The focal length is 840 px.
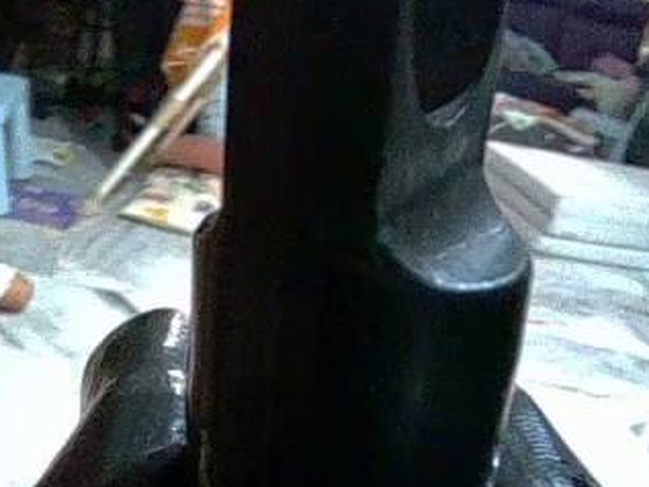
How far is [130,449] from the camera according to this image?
63 mm

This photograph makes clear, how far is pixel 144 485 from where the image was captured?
60mm

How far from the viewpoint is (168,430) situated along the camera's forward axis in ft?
0.21

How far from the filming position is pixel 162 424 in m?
0.07
